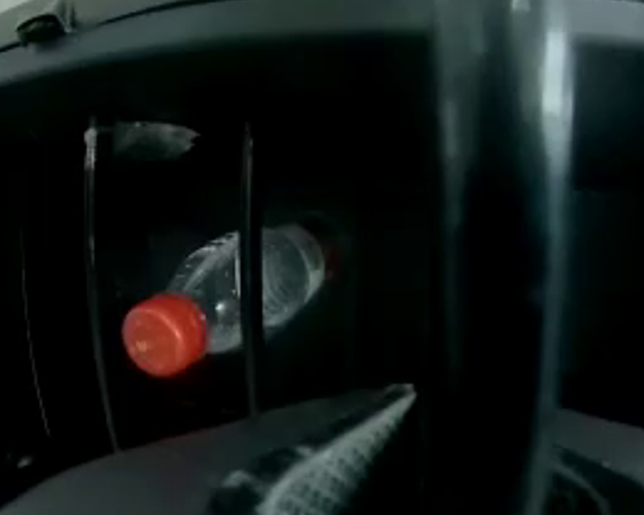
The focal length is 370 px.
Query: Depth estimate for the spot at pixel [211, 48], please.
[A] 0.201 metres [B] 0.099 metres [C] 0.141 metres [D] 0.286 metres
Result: B
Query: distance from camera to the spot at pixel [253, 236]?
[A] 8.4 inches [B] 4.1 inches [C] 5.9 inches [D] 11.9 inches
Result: C
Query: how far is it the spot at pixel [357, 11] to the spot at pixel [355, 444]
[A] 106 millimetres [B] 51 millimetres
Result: A
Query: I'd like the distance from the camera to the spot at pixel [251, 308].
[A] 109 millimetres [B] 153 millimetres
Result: B
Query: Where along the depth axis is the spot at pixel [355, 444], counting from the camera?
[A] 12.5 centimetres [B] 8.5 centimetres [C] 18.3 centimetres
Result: B
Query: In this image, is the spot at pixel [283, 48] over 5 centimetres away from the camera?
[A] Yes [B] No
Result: A
